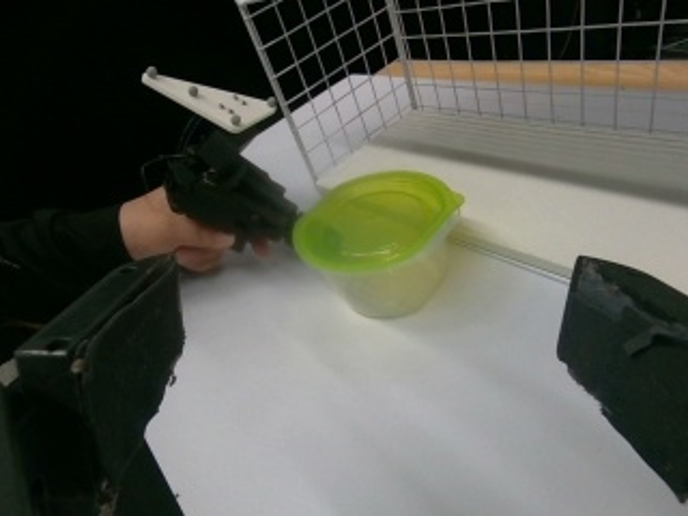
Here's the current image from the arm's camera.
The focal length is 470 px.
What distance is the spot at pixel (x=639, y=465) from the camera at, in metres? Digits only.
0.207
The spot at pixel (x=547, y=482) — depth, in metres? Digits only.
0.212
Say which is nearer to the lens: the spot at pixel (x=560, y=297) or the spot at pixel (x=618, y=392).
spot at pixel (x=618, y=392)
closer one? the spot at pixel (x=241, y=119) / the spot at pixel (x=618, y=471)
spot at pixel (x=618, y=471)
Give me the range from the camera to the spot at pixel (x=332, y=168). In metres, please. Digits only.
0.479
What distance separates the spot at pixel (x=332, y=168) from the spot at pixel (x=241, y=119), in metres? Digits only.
0.181
